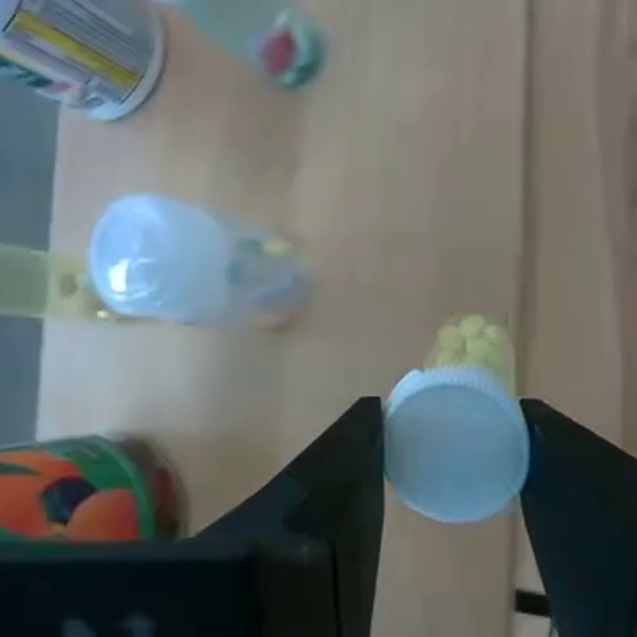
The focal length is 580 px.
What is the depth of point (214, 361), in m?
0.20
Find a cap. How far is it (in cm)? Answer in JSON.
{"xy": [455, 430], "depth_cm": 9.7}
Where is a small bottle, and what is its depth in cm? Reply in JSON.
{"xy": [188, 266], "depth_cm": 14.1}
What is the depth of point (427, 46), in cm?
18.2
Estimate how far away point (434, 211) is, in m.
0.18
